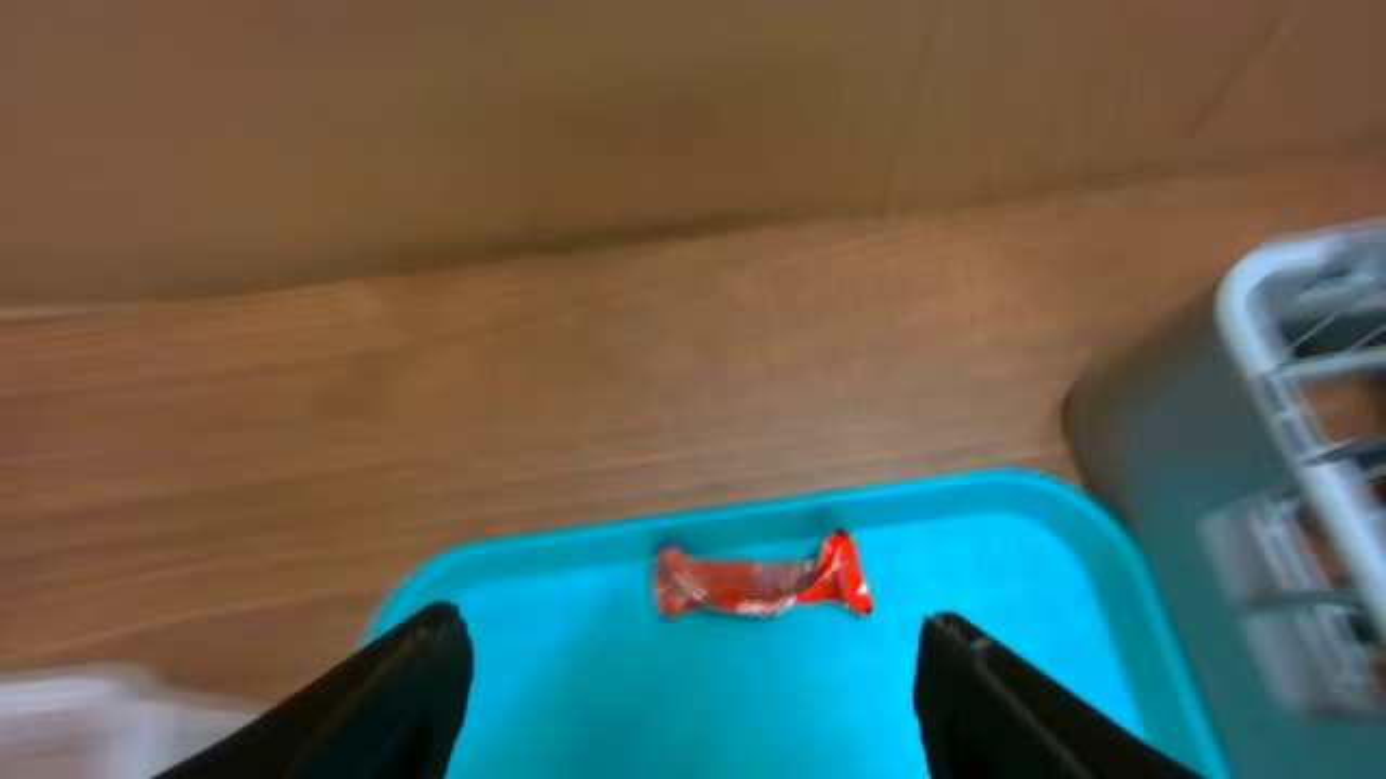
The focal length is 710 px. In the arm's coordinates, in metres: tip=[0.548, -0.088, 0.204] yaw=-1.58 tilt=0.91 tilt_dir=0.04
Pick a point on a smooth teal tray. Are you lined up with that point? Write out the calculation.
Smooth teal tray: at (618, 693)
Spot straight below the gripper: (722, 700)
Gap right in the image ≈ -0.042 m
Gap up in the image ≈ 0.003 m
Image right, in the arm's axes = (cos(yaw), sin(yaw)) = (cos(-1.58), sin(-1.58)) = (-0.009, -1.000)
Image up, in the arm's axes = (-sin(yaw), cos(yaw)) = (1.000, -0.009)
Move = gap right · image right + gap up · image up = -0.042 · (-0.009, -1.000) + 0.003 · (1.000, -0.009) = (0.003, 0.042) m
New position = tip + move = (0.548, -0.088) + (0.003, 0.042) = (0.551, -0.046) m
Distance to move = √(0.003² + 0.042²) = 0.042 m
Lined up (within 0.02 m)? 0.042 ≥ 0.02, so no
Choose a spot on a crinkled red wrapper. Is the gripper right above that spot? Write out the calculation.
Crinkled red wrapper: at (739, 587)
Spot straight below the gripper: (722, 700)
Gap right in the image ≈ 0.008 m
Gap up in the image ≈ 0.041 m
Image right, in the arm's axes = (cos(yaw), sin(yaw)) = (cos(-1.58), sin(-1.58)) = (-0.009, -1.000)
Image up, in the arm's axes = (-sin(yaw), cos(yaw)) = (1.000, -0.009)
Move = gap right · image right + gap up · image up = 0.008 · (-0.009, -1.000) + 0.041 · (1.000, -0.009) = (0.041, -0.008) m
New position = tip + move = (0.548, -0.088) + (0.041, -0.008) = (0.589, -0.096) m
Distance to move = √(0.041² + (-0.008)²) = 0.042 m
Lined up (within 0.02 m)? 0.042 ≥ 0.02, so no
